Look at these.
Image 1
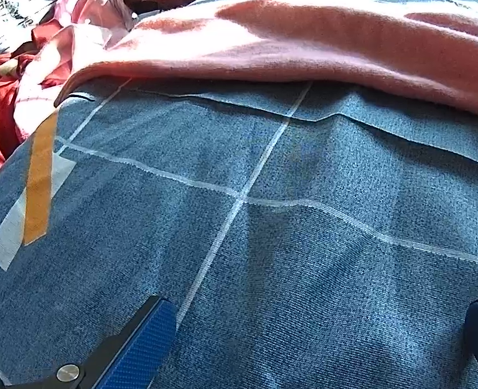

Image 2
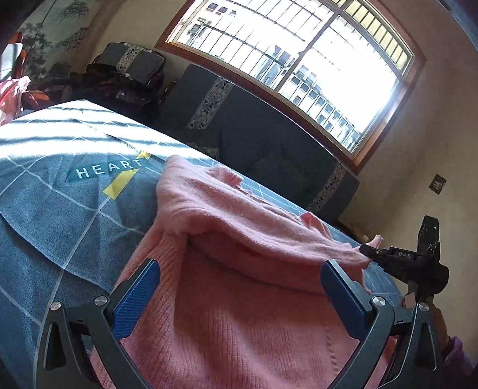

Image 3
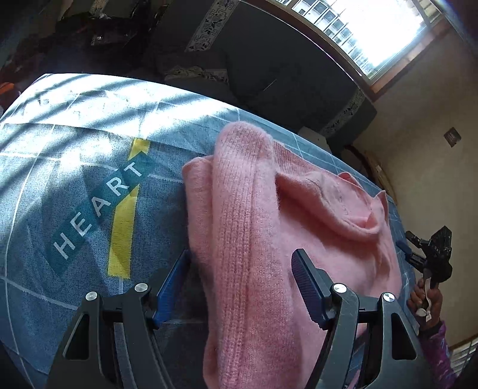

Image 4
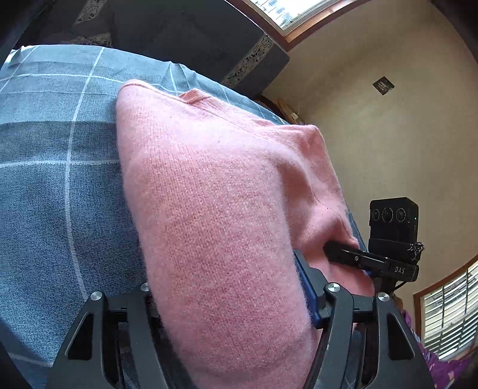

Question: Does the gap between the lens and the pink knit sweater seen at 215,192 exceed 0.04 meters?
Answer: yes

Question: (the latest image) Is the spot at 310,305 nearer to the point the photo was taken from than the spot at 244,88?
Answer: yes

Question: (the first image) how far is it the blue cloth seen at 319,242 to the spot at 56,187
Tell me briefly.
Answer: 0.147 meters

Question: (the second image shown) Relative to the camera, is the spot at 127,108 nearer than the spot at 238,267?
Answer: no

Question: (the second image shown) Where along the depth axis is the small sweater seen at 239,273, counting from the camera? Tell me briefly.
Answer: Maybe 0.188 meters.

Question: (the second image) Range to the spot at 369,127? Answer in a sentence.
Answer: I'd say 1.465 meters.

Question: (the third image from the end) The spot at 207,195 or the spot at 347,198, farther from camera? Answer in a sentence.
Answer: The spot at 347,198 sits farther back.

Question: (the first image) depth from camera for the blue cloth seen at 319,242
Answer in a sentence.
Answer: I'd say 0.127 meters.

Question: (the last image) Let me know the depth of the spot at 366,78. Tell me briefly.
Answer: Depth: 1.187 meters.

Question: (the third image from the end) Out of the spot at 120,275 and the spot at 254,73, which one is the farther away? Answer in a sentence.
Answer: The spot at 254,73 is the more distant one.

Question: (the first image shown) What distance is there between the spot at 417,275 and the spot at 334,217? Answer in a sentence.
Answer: They're about 0.040 meters apart.

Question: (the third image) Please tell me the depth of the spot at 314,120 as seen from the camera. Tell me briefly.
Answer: Roughly 1.082 meters from the viewpoint.

